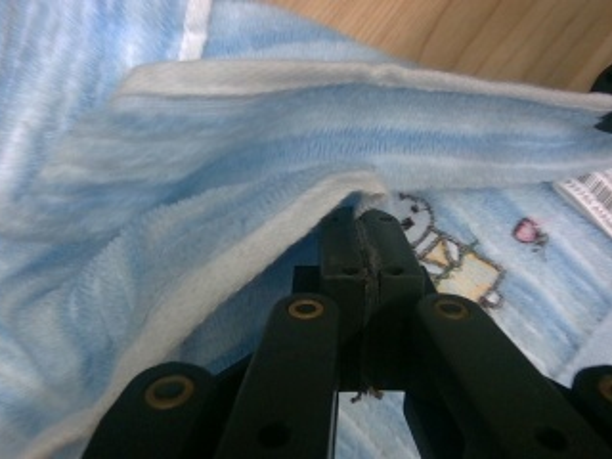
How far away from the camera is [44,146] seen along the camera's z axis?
0.422 ft

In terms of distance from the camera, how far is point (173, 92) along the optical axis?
0.415ft

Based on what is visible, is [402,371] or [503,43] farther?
[503,43]

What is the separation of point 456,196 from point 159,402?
108 millimetres

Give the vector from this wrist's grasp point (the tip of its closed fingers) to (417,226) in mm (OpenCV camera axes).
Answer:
(22, -7, 16)

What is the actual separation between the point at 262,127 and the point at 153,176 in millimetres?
37

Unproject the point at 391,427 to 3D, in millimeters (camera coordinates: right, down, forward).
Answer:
(24, 56, 116)

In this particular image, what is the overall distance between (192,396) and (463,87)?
0.373 ft

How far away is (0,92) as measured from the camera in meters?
0.132

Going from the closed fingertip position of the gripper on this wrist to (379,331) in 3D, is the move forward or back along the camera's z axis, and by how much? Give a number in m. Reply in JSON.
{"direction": "back", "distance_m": 0.032}

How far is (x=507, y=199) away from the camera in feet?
0.433

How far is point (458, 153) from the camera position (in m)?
0.129

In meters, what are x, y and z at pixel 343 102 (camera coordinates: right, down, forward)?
(0.012, -0.040, 0.128)

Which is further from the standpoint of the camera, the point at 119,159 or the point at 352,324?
the point at 119,159

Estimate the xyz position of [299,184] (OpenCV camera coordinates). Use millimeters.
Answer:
(-2, -13, 122)

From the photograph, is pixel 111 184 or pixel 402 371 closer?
pixel 402 371

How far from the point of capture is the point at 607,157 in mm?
136

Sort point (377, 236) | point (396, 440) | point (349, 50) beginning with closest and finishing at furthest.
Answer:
point (377, 236), point (396, 440), point (349, 50)

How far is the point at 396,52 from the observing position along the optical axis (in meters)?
0.157

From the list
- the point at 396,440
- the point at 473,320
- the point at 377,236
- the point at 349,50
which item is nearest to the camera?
the point at 473,320

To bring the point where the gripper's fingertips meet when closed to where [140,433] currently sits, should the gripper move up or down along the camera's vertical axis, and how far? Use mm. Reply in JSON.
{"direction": "down", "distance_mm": 18}

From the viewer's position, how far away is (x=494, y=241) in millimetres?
127

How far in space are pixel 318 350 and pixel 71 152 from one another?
0.102 m

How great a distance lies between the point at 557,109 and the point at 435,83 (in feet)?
0.124

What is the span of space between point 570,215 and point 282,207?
9.3 centimetres

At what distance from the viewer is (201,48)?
0.142 m

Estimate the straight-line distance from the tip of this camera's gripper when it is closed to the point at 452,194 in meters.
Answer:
0.043
